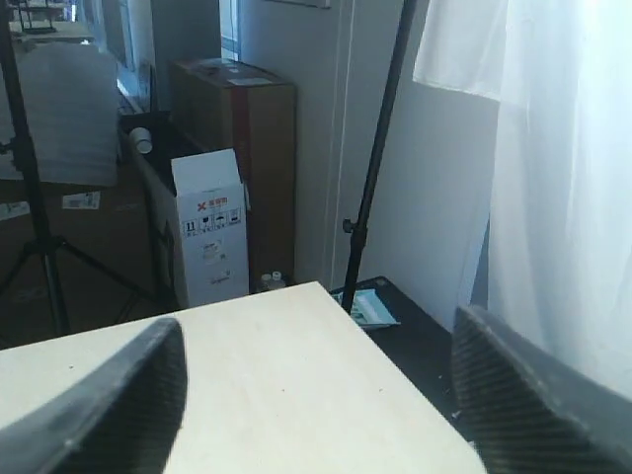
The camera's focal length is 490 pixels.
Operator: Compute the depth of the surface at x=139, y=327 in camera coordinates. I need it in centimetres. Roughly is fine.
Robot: 68 cm
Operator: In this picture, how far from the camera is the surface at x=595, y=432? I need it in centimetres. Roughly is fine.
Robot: 7 cm
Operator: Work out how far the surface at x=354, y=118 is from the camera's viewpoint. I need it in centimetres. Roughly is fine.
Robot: 128 cm
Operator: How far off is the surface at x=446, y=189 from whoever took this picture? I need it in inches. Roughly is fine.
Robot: 39 in
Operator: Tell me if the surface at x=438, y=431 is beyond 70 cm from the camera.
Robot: no
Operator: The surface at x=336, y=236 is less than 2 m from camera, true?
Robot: yes
